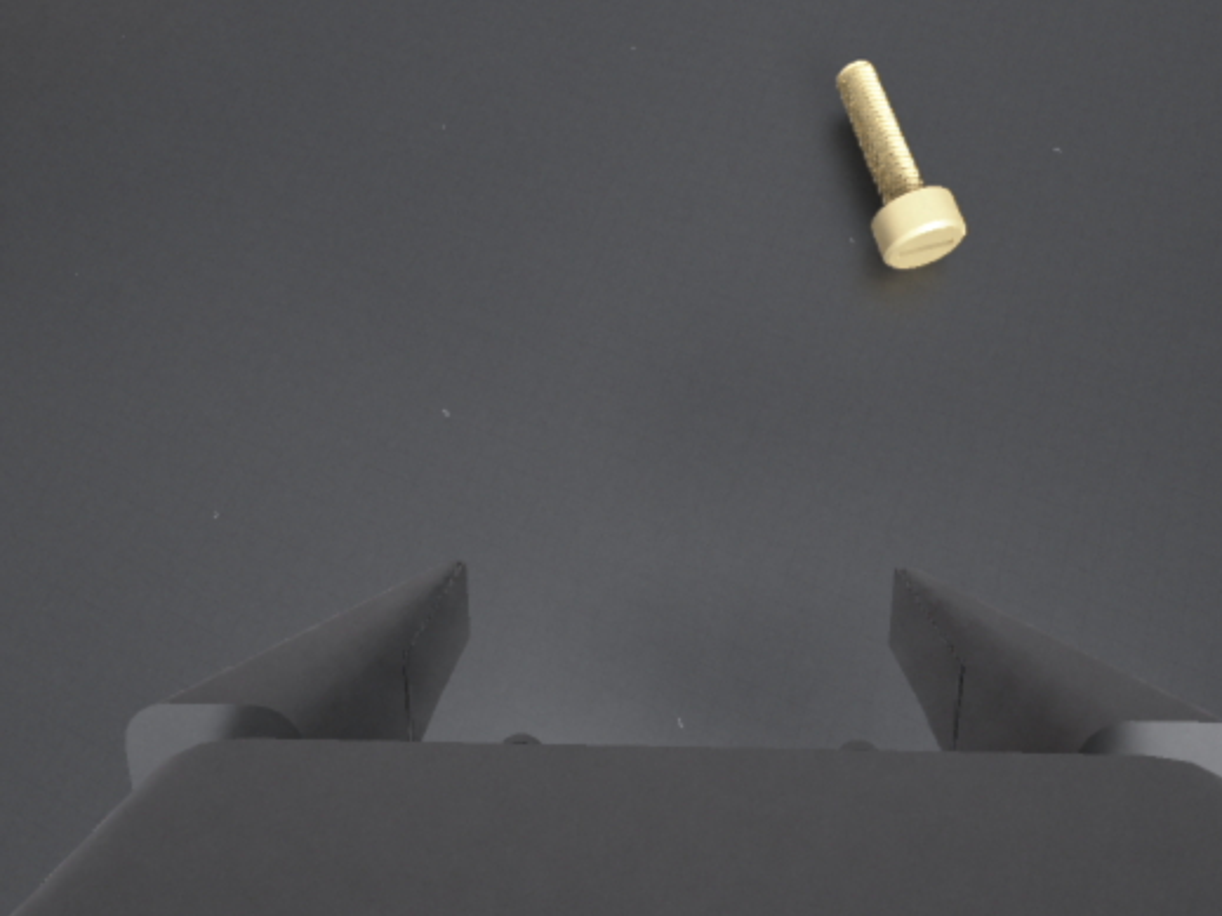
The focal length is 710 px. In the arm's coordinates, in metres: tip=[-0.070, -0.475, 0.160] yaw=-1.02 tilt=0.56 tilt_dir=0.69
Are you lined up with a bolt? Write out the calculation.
Bolt: at (910, 210)
Spot straight below the gripper: (700, 621)
Gap right in the picture ≈ 0.077 m
Gap up in the picture ≈ 0.141 m
Picture right, in the arm's axes = (cos(yaw), sin(yaw)) = (cos(-1.02), sin(-1.02)) = (0.523, -0.852)
Picture up, in the arm's axes = (-sin(yaw), cos(yaw)) = (0.852, 0.523)
Move = gap right × picture right + gap up × picture up = 0.077 × (0.523, -0.852) + 0.141 × (0.852, 0.523) = (0.160, 0.008) m
Target = tip + move = (-0.070, -0.475) + (0.160, 0.008) = (0.090, -0.467) m
Distance to move = √(0.160² + 0.008²) = 0.160 m
Lined up (within 0.02 m)? 0.160 ≥ 0.02, so no
